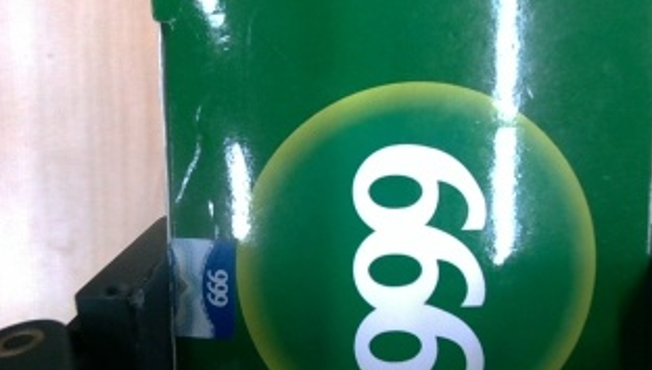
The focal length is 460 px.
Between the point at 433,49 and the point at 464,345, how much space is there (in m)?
0.047

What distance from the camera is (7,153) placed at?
0.927ft

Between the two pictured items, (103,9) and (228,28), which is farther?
(103,9)

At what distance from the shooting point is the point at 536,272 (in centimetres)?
7.0

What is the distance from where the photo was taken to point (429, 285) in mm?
71

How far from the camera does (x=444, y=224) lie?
0.070m

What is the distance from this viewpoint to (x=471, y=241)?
0.231 feet

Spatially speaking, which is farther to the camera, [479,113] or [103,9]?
[103,9]

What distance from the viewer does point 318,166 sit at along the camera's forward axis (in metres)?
0.071

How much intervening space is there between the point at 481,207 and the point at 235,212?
3.9cm

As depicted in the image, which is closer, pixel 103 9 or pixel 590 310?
pixel 590 310

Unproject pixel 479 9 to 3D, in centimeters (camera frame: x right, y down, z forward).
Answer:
(2.3, -2.6, 6.8)

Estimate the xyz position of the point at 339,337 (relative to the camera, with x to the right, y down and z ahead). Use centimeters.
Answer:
(0.2, 2.5, 7.2)

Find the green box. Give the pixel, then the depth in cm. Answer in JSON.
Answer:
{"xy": [408, 214], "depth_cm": 7.1}

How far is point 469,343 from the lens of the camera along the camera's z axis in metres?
0.071

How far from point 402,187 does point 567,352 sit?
3.9cm

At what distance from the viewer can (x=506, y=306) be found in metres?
0.071
